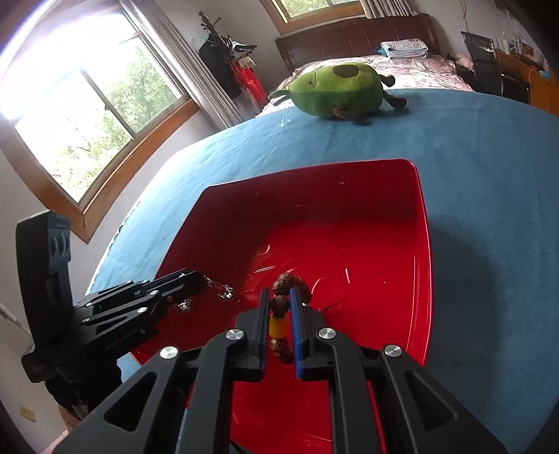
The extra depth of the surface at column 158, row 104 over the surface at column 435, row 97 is 107.8 cm.
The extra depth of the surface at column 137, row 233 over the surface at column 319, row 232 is 25.1 cm.
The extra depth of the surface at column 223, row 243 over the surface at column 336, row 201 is 7.5 cm.
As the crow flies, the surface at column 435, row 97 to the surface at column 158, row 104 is 192.5 cm.
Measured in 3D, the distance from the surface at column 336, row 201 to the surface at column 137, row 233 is 51.3 cm.
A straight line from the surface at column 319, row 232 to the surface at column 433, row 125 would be 26.6 cm long.
